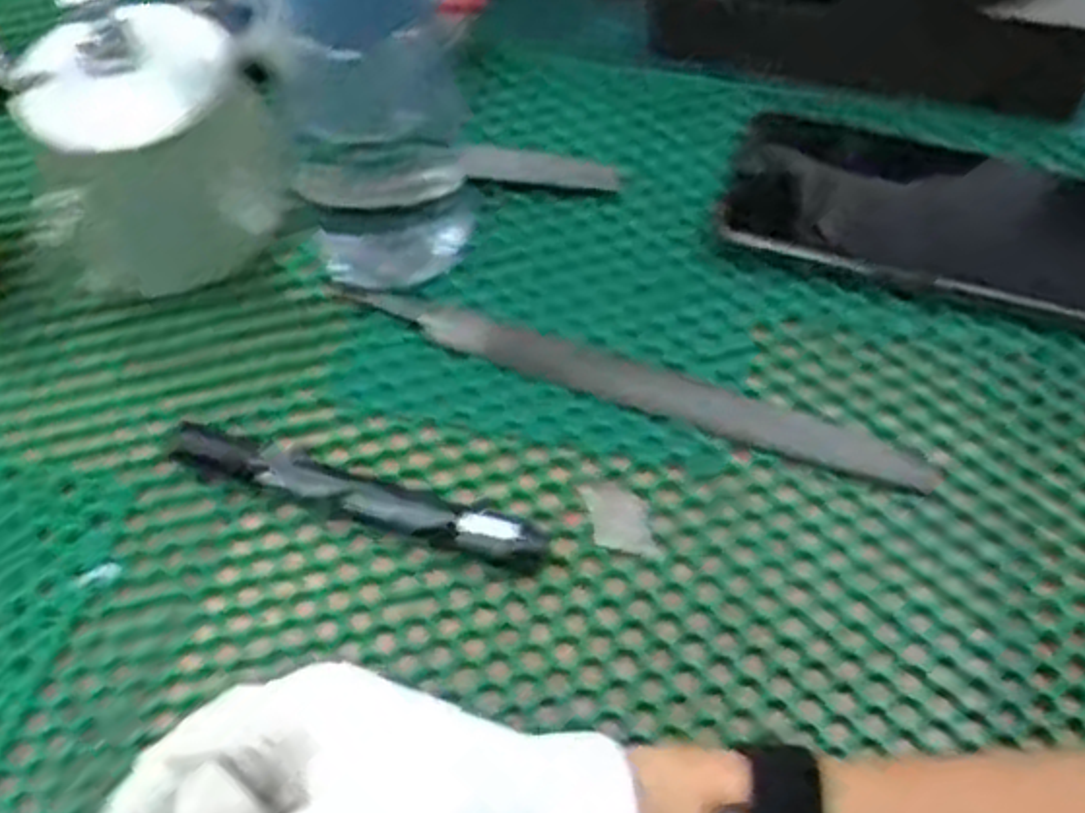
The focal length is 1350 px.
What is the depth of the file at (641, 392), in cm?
51.9
